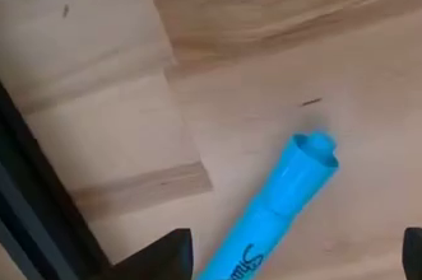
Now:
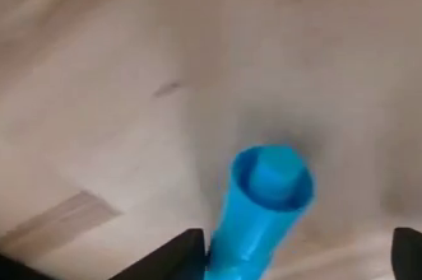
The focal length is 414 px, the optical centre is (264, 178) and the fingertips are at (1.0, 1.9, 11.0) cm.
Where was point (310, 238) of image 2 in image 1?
[334, 249]
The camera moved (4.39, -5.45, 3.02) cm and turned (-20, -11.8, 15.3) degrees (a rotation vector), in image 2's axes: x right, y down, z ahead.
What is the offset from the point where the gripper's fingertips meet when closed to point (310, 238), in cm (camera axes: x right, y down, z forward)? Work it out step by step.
In image 1: (334, 249)
Lens distortion: small
With the camera's turn undone = (334, 249) rotated by (20, 11.8, -15.3) degrees = (425, 69)
Parallax in y = 69 − 238 = -169 px
Pixels from centre = 69 − 178 = -109 px
Depth = (focal length × move down − pixels from centre × move ahead) ÷ parallax = (414 × (-5.45) − (-109) × 3.02) ÷ (-169) = (-2256.3 − (-329.18)) ÷ (-169) = -1927.12 ÷ (-169) = 11.4 cm
Right of the camera = (x − centre x) × depth ÷ focal length = (310 − 264) × 11.4 ÷ 414 = 1.3 cm
Down from the camera = (y − centre y) × depth ÷ focal length = (238 − 178) × 11.4 ÷ 414 = 1.7 cm
Offset = (right, down, depth) − fingertips = (1.3, 1.7, 11.4) − (1.0, 1.9, 11.0) = (0.3, -0.2, 0.4) cm
Between the fingers? maybe
